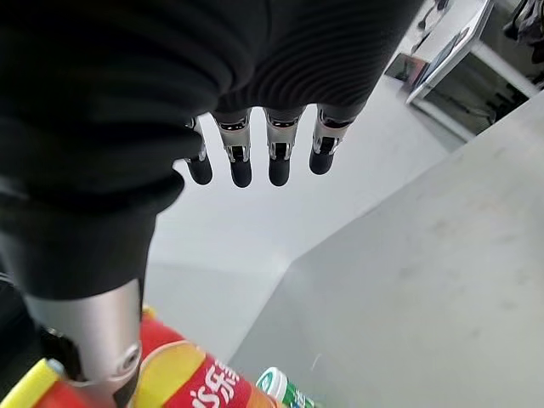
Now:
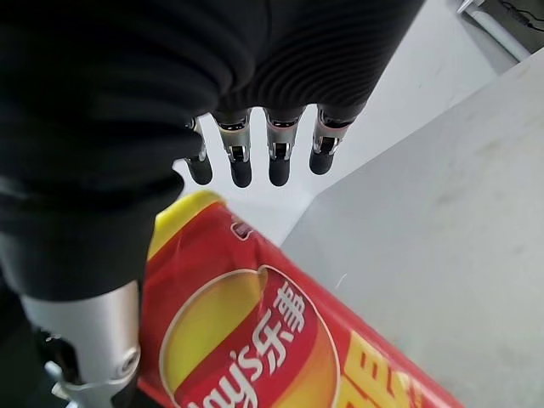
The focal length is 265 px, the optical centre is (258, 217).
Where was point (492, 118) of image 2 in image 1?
[440, 197]
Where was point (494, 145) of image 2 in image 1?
[444, 222]
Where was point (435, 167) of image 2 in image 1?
[396, 240]
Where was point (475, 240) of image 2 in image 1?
[437, 319]
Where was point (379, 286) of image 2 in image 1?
[352, 369]
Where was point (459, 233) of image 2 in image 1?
[422, 310]
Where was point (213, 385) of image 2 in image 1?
out of view
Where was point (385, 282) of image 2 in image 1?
[358, 365]
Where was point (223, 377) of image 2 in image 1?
out of view
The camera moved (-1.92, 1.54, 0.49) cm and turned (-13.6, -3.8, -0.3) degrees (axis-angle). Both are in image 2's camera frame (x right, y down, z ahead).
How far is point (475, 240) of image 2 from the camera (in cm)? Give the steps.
In image 1: (437, 319)
Lens distortion: small
With the camera's turn undone = (437, 319) rotated by (13.6, 3.8, 0.3) degrees = (451, 256)
Disparity in x = 451 - 475 = -24 px
Pixels from centre = 451 - 258 = 193 px
Depth = (focal length · move right - pixels from centre · move ahead) / disparity = (265 · (-1.92) - 193 · 0.49) / (-24) = (-508.8 - 94.57) / (-24) = -603.37 / (-24) = 25.1 cm
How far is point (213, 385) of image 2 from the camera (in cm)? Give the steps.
In image 1: out of view, so can't triangulate
Estimated depth ≈ 8.5 cm
